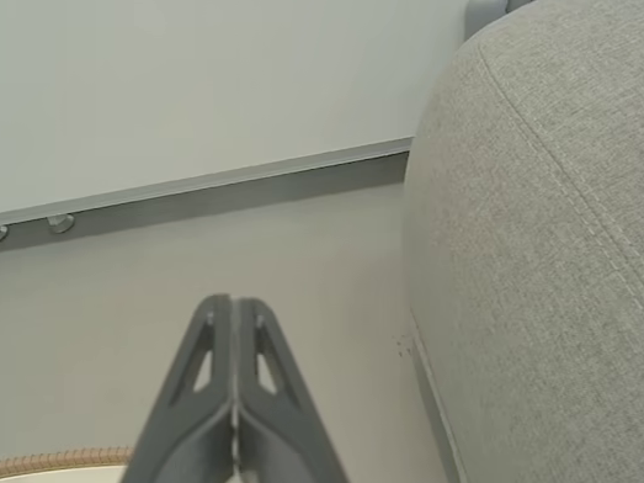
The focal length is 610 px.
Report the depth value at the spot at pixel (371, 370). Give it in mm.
I'd say 644 mm.
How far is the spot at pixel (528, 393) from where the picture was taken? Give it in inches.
Close to 10.8 in.
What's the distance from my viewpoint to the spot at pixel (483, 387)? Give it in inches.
I'd estimate 12.8 in.
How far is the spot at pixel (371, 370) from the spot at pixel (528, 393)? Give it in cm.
Just about 37.7 cm.
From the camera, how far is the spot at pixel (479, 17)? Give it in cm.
Depth: 70.2 cm.
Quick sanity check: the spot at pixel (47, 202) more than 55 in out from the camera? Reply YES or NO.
NO
